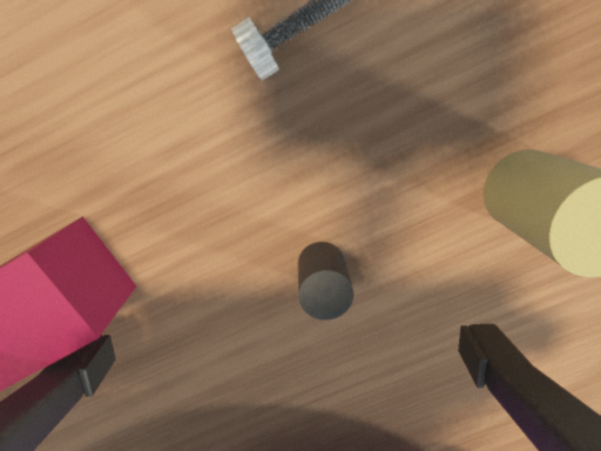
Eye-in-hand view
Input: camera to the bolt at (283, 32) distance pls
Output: Roughly 10.8 cm.
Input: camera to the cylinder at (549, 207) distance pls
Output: Roughly 9.9 cm.
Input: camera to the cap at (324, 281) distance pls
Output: Roughly 11.7 cm.
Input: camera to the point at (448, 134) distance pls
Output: Roughly 12.7 cm.
